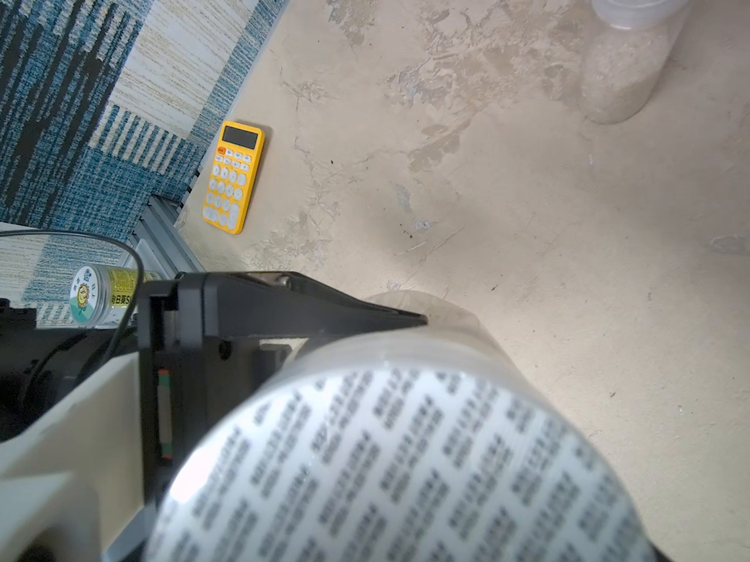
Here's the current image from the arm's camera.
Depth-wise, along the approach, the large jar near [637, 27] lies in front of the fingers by 0.169 metres.
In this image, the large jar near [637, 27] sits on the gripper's right.
